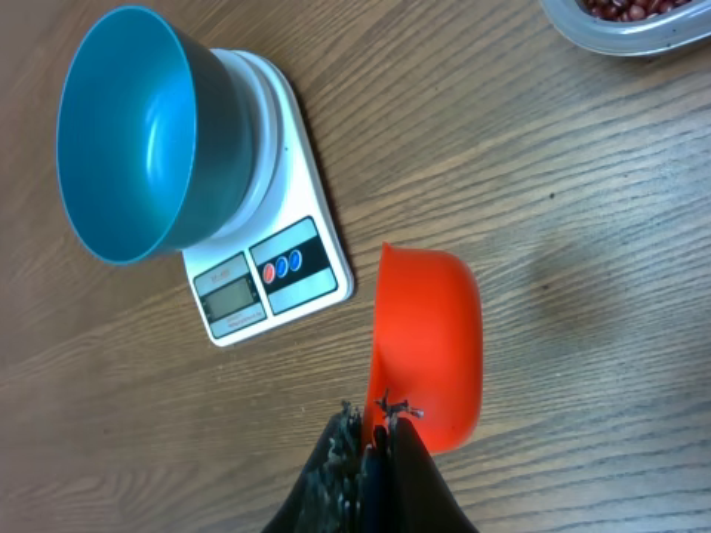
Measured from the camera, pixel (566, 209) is 257 mm away.
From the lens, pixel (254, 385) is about 404 mm away.
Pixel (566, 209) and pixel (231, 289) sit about 256 mm from each other.
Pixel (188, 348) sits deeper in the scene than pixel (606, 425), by 206 mm.
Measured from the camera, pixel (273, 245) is 358 mm away.
